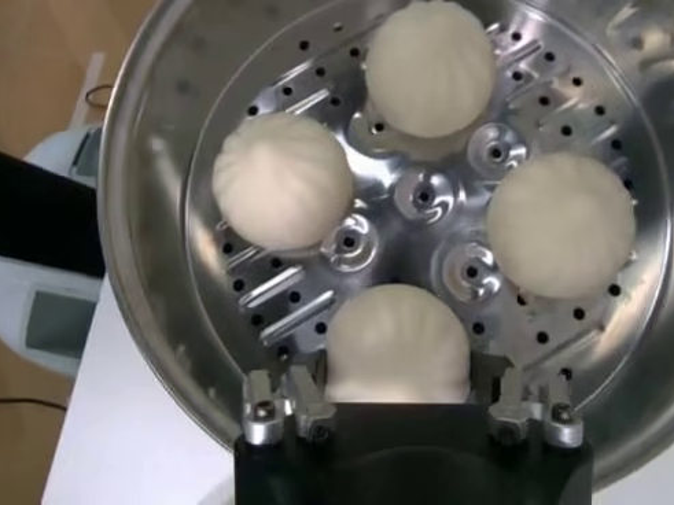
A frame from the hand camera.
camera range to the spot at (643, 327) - 22.5 cm
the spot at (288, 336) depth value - 25.7 cm
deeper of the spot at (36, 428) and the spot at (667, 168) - The spot at (36, 428)
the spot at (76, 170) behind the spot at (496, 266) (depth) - 80.4 cm
